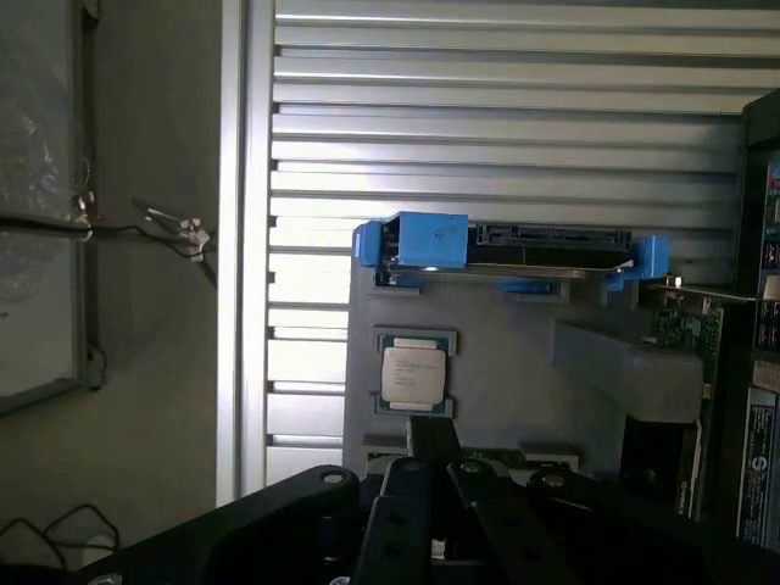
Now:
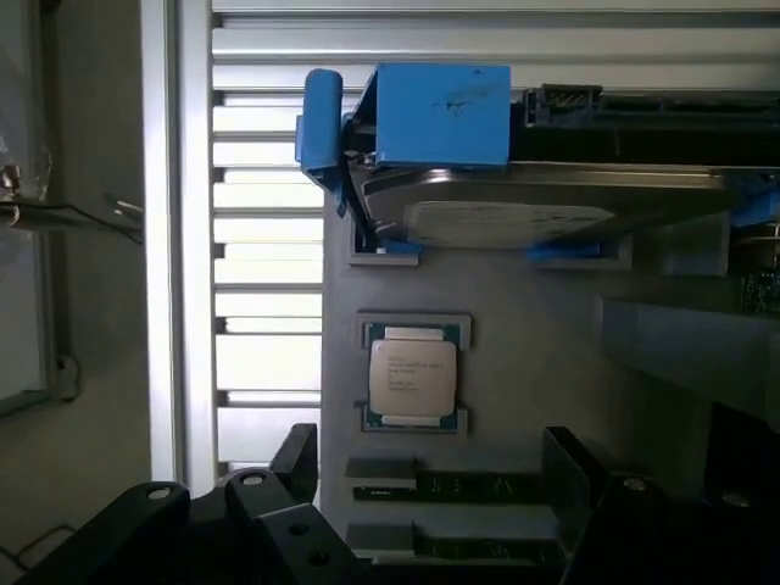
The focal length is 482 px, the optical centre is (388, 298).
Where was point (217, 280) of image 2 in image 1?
[270, 299]
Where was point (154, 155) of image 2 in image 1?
[226, 205]
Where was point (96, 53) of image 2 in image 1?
[130, 70]
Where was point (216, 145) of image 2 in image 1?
[273, 200]
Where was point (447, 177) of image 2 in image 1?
[435, 268]
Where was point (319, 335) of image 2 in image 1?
[345, 342]
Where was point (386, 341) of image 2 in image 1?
[395, 348]
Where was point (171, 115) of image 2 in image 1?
[239, 176]
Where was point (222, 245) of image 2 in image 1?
[273, 273]
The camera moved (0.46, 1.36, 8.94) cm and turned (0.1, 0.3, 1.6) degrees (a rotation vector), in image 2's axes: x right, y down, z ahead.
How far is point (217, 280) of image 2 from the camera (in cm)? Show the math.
Match in image 1: (270, 299)
Lens distortion: small
Corrected for the turn = (270, 299) rotated by (-0.1, -0.3, -1.6) degrees = (267, 303)
Shift in x = 267 − 217 = 50 px
Pixels from centre = 267 − 388 = -121 px
Depth = (focal length × move right − pixels from centre × move ahead) ÷ shift = (482 × 0.46 − (-121) × 8.94) ÷ 50 = (221.72 − (-1081.74)) ÷ 50 = 1303.46 ÷ 50 = 26.1 cm
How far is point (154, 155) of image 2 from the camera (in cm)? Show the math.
Match in image 1: (226, 205)
Lens distortion: small
Corrected for the turn = (226, 205) rotated by (-0.1, -0.3, -1.6) degrees = (221, 210)
Shift in x = 221 − 154 = 67 px
Pixels from centre = 221 − 388 = -167 px
Depth = (focal length × move right − pixels from centre × move ahead) ÷ shift = (482 × 0.46 − (-167) × 8.94) ÷ 67 = (221.72 − (-1492.98)) ÷ 67 = 1714.7 ÷ 67 = 25.6 cm
